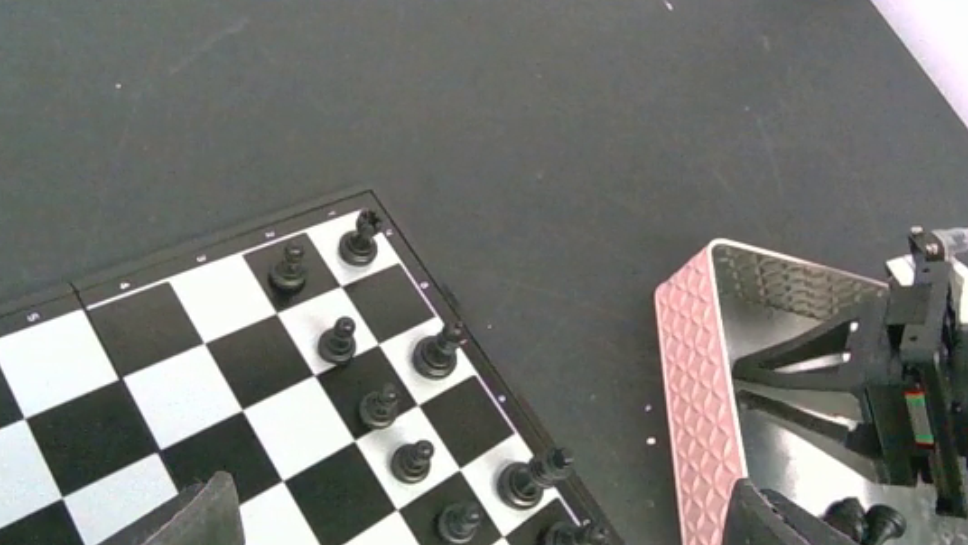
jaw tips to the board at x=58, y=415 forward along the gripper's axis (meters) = 0.127
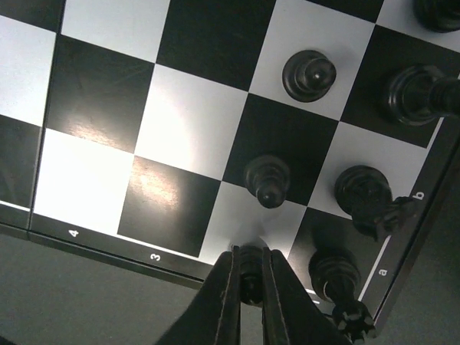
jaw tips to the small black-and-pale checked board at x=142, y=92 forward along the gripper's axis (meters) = 0.027
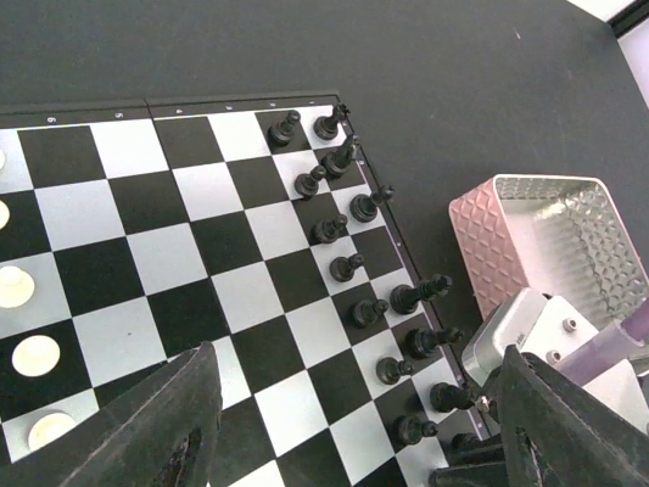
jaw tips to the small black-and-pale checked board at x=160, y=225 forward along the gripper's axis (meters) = 0.143
